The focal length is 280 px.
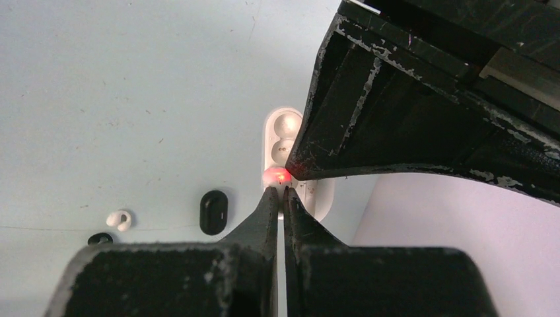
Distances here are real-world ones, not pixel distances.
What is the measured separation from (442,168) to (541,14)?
4.6cm

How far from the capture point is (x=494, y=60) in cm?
7.6

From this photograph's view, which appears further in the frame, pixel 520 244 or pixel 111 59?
pixel 520 244

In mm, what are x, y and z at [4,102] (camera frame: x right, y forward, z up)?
(-252, 256, 52)

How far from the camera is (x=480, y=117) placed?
0.273 ft

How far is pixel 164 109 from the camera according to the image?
33.4 centimetres

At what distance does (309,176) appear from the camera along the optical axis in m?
0.142

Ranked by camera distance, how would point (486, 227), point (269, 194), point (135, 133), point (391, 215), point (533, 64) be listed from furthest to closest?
point (391, 215) > point (486, 227) > point (135, 133) > point (269, 194) > point (533, 64)

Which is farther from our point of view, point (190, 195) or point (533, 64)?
point (190, 195)

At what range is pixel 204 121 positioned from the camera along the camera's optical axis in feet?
1.202

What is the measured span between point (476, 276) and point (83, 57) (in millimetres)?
348

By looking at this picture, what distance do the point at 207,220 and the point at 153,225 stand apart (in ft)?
0.225

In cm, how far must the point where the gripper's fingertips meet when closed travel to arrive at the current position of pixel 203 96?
24.7

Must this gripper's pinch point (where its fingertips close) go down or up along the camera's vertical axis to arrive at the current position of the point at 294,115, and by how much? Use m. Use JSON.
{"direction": "up", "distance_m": 0.041}

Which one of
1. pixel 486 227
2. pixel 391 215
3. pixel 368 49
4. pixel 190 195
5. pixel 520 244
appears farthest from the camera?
pixel 391 215

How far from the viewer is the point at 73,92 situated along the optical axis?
28.1 cm

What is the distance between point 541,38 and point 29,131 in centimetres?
36.7

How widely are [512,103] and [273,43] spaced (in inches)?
13.88

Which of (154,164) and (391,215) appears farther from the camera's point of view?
(391,215)

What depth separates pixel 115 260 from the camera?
0.109 ft

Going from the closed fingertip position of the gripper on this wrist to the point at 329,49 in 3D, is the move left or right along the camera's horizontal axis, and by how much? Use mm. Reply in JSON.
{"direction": "right", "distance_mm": 18}

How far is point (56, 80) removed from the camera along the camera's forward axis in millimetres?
271

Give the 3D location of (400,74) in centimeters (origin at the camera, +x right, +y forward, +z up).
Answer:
(4.2, 10.1, 3.0)

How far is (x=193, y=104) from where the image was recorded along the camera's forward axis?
13.85 inches

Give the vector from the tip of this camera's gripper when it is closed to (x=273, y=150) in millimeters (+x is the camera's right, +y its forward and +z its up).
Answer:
(-4, 8, 22)

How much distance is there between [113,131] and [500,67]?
340 millimetres

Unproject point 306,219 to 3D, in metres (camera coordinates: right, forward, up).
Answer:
(0.008, 0.098, -0.021)
